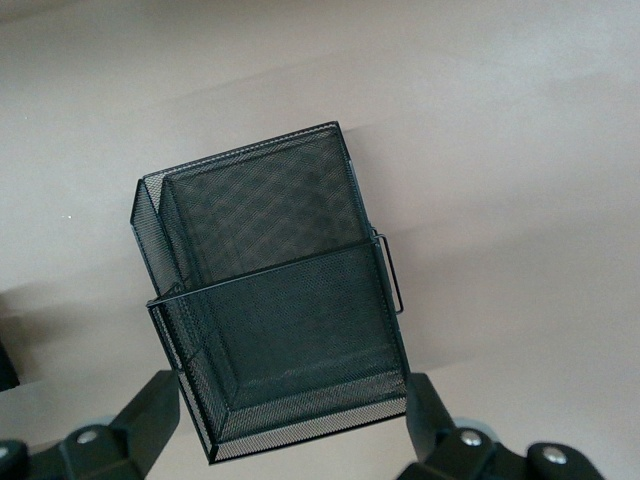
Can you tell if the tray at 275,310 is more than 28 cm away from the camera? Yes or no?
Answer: Yes
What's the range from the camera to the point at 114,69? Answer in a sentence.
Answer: The camera is 50.3 cm from the point at 114,69.
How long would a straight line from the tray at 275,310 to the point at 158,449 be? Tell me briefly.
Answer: About 41.6 cm.
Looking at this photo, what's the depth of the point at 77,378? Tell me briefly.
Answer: Around 57.5 cm.
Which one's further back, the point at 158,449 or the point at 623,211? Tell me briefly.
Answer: Farther: the point at 623,211
